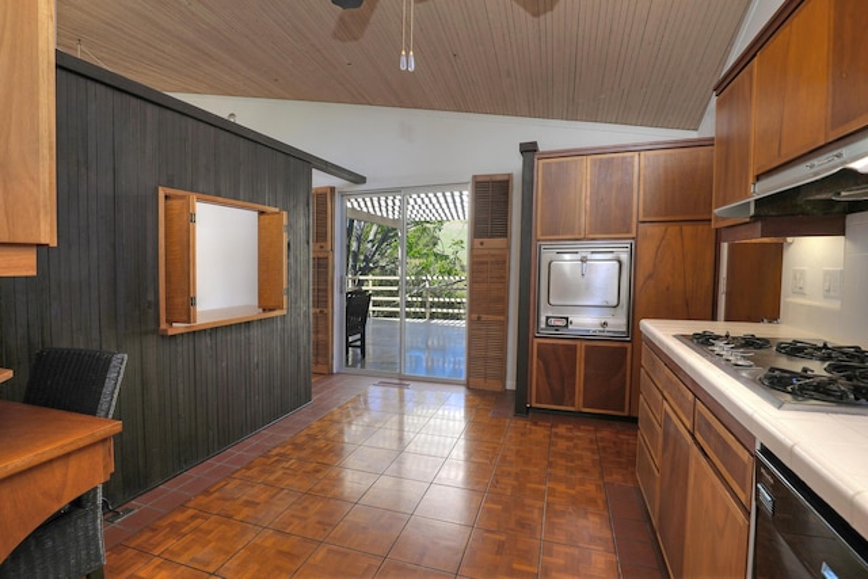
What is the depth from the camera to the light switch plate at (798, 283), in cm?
220.5
